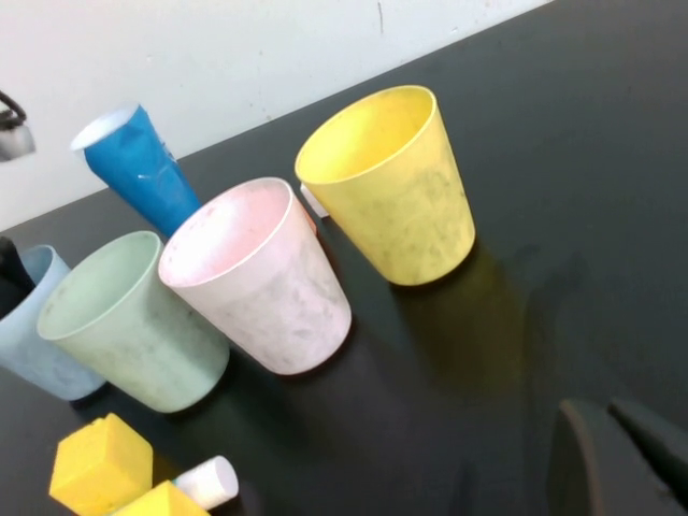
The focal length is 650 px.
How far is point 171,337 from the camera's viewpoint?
327 mm

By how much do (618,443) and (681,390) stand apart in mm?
158

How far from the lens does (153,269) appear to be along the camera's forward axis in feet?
1.029

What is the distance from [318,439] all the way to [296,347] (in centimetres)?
4.5

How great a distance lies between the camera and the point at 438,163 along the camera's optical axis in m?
0.295

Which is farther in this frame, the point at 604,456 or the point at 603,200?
the point at 603,200

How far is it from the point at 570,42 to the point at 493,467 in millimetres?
314

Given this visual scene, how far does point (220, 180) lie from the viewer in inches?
21.66

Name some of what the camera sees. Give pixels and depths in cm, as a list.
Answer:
- yellow cup [392,188]: 28.6 cm

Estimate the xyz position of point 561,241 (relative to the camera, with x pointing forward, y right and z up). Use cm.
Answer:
(31.2, 10.8, 1.2)

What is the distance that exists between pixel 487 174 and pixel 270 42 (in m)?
0.262

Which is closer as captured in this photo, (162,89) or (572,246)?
(572,246)

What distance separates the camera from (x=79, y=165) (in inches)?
26.24

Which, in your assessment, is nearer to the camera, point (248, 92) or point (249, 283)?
point (249, 283)

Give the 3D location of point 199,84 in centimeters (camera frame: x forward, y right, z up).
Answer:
(58.6, -12.2, 16.3)

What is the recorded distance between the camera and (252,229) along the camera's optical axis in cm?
34.5

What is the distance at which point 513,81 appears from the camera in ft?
1.441

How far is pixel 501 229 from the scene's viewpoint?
339 millimetres
